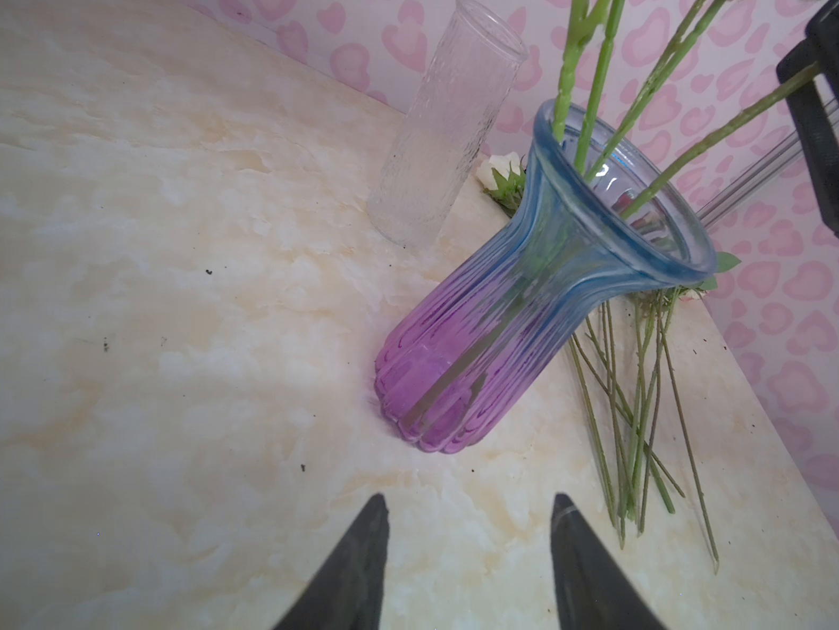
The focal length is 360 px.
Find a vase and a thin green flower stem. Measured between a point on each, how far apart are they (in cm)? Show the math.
Vase: at (485, 331), depth ≈ 19.8 cm
Thin green flower stem: at (807, 72), depth ≈ 15.6 cm
Difference across the image ≈ 17.6 cm
Depth difference = 19.8 - 15.6 = 4.2 cm
Straight-line distance = √(difference across the image² + depth difference²) = √(17.6² + 4.2²) = 18.1 cm
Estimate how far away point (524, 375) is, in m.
0.216
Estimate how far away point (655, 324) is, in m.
0.598
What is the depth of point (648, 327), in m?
0.544
